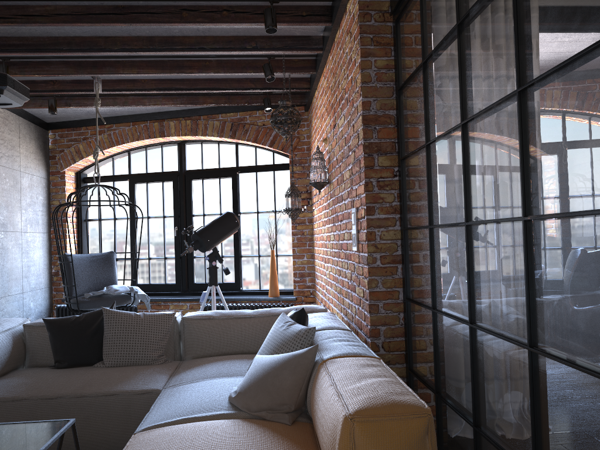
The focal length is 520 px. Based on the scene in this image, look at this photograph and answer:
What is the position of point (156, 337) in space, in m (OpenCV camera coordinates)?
(-0.93, 0.70, 3.36)

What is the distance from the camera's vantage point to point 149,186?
142 feet

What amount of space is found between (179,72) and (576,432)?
4031mm

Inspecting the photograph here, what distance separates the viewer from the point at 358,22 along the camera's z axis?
287 centimetres

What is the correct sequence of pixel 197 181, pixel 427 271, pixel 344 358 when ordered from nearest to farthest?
pixel 344 358
pixel 427 271
pixel 197 181

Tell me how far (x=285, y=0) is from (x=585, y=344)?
2.88 meters

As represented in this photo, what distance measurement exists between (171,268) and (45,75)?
40256mm

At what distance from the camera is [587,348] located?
125cm

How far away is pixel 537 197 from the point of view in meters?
1.45

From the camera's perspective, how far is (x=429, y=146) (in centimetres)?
236

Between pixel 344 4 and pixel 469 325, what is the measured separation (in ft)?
7.02

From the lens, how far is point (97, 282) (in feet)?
16.2

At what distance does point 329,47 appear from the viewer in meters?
3.84

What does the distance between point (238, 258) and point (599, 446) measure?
17.1 feet

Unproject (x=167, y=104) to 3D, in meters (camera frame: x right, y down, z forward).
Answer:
(-1.39, -1.30, 5.45)

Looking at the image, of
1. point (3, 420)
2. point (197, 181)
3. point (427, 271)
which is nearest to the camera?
point (427, 271)

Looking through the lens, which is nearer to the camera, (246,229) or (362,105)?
(362,105)

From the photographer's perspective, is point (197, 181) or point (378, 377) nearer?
point (378, 377)

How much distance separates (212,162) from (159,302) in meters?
39.0

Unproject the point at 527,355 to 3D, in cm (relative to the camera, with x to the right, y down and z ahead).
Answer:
(67, 38, 153)

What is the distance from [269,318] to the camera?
11.8 ft

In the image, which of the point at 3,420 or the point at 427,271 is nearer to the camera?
the point at 427,271

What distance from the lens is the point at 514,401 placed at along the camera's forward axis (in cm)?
163
